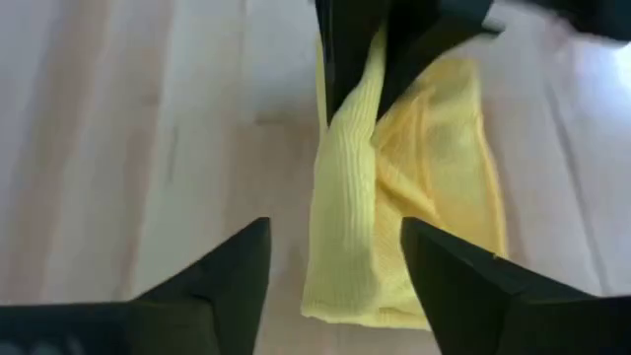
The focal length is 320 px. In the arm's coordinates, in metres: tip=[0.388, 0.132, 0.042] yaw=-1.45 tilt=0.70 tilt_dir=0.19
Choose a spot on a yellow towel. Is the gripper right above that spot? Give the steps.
Yellow towel: at (408, 167)
Spot straight below the gripper: (342, 240)
Offset right in the image: about 0.036 m
Offset up in the image: about 0.041 m
Image right, in the arm's axes = (cos(yaw), sin(yaw)) = (cos(-1.45), sin(-1.45)) = (0.121, -0.993)
Image up, in the arm's axes = (-sin(yaw), cos(yaw)) = (0.993, 0.121)
Move = offset right * image right + offset up * image up = 0.036 * (0.121, -0.993) + 0.041 * (0.993, 0.121) = (0.045, -0.031) m
New position = tip + move = (0.388, 0.132) + (0.045, -0.031) = (0.433, 0.101) m
Distance to move = sqrt(0.045^2 + (-0.031)^2) = 0.055 m
Lined up (within 0.02 m)? 0.055 >= 0.02, so no
